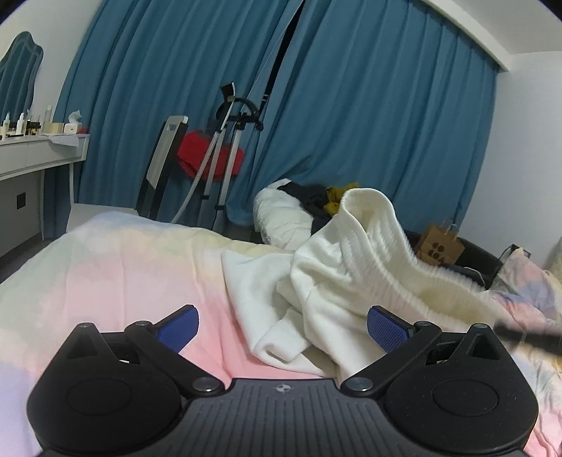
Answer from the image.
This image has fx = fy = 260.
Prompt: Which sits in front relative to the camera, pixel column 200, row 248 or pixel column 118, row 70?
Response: pixel column 200, row 248

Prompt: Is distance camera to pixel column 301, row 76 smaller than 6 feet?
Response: yes

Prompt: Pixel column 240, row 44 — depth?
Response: 4.2 feet

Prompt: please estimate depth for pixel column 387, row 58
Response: 4.3 feet

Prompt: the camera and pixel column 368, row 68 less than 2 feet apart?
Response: no

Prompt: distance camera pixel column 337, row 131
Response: 4.9 feet

